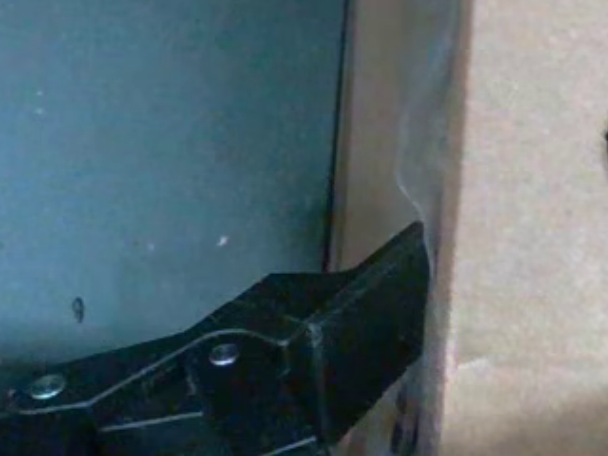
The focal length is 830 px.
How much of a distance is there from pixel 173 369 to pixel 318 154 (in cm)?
17.6

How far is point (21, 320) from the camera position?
27.6cm

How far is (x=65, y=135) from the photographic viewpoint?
0.904 ft

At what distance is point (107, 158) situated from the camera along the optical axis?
0.28 metres

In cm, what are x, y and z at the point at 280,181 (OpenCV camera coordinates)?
(-0.7, -1.5, 28.4)

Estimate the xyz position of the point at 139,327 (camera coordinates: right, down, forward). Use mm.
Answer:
(-49, 31, 282)

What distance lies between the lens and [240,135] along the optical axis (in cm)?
28.2

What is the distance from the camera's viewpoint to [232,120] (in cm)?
28.1

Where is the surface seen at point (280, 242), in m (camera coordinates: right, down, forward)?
(-0.007, 0.005, 0.286)

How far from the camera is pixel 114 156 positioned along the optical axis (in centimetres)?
27.8

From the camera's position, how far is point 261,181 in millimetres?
284

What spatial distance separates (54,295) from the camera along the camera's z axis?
0.912ft

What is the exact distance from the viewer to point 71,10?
27.3cm

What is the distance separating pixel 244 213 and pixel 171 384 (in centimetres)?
17.2
